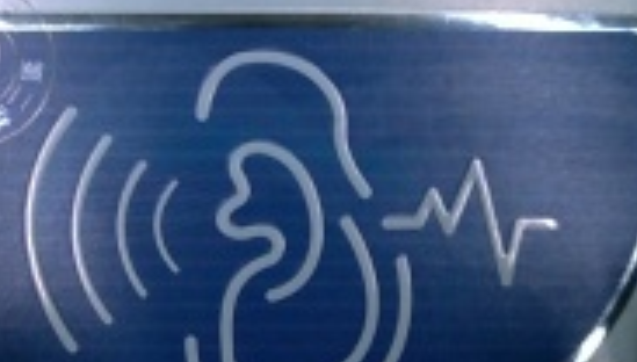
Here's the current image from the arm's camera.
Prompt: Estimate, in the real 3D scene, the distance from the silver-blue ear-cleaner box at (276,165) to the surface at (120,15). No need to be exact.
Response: roughly 0.02 m

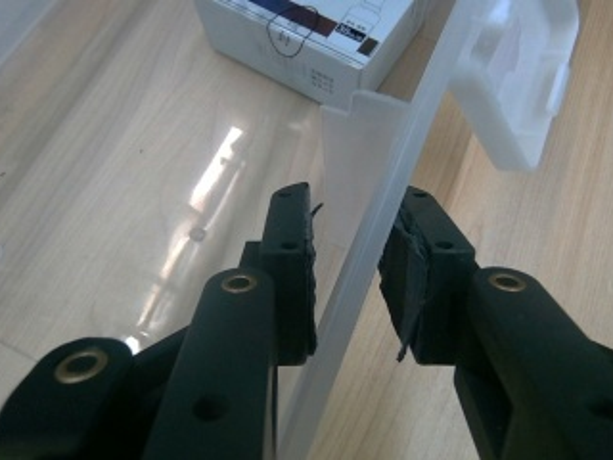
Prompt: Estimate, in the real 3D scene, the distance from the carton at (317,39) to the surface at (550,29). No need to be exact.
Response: roughly 0.09 m

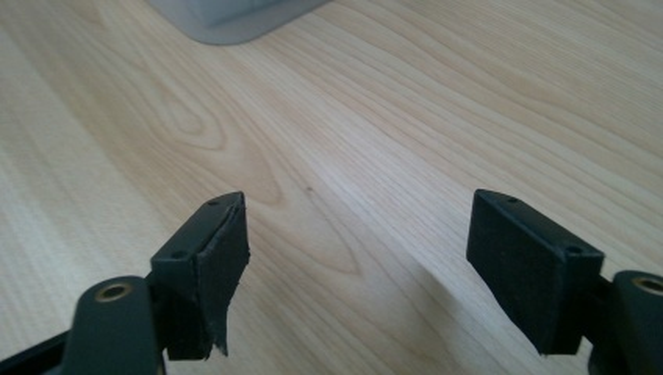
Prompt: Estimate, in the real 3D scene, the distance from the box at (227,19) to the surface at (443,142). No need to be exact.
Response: roughly 0.14 m

